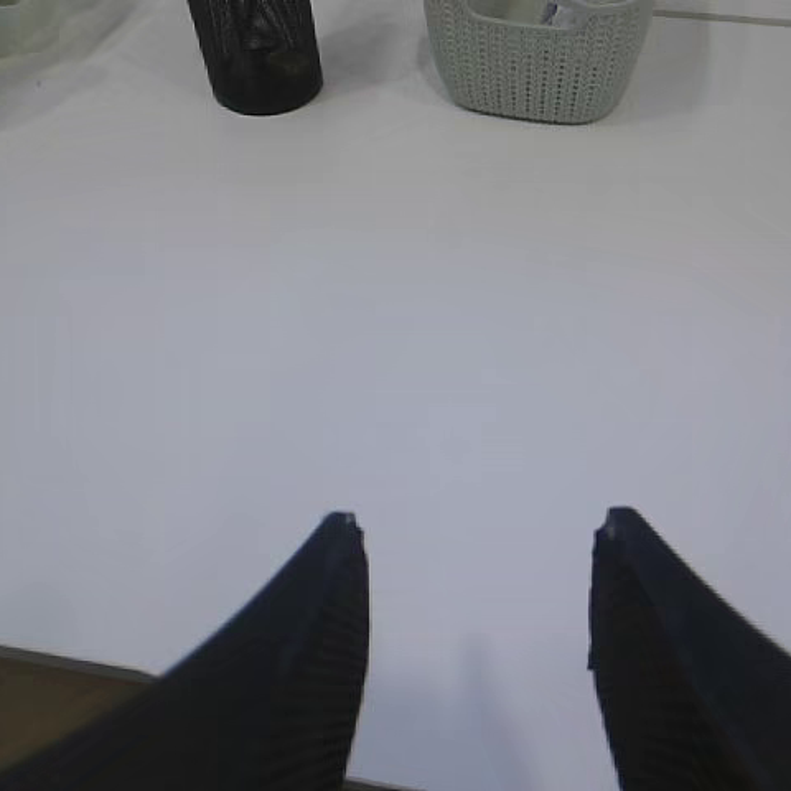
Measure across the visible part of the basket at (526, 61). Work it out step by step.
Physical span ~ 13.7 cm
Edge pixels: (435, 61), (635, 61)
Apparent span = 635 - 435 = 200 px
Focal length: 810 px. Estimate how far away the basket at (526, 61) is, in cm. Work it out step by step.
Distance from the camera = focal length * physical span / apparent span = 810 * 13.7 / 200 = 55.5 cm
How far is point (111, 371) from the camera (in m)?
0.43
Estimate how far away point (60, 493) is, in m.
0.38
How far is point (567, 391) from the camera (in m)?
0.42
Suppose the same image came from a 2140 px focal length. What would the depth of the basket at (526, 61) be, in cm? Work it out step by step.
Distance from the camera = focal length * physical span / apparent span = 2140 * 13.7 / 200 = 146.6 cm
